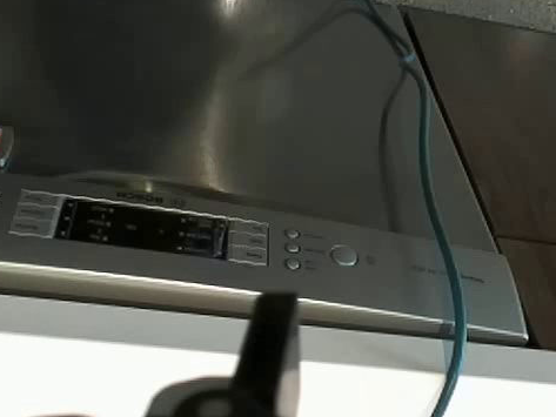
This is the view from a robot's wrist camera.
Is the surface at (53, 102) farther from the camera than the surface at (386, 37), or is it the other way around? -> The surface at (386, 37).
Can you tell how much farther the camera is from the surface at (467, 75) than from the surface at (340, 166)? -> 276 mm.
Need depth of the surface at (320, 403) from the camera. -> 575 mm.
distance the surface at (320, 403) and the surface at (386, 37) -> 693 mm.
How far does the surface at (340, 166) sit from the surface at (376, 199)? -> 58 mm.
Estimate the true distance between the surface at (53, 102) and the surface at (494, 109). -> 501 mm.
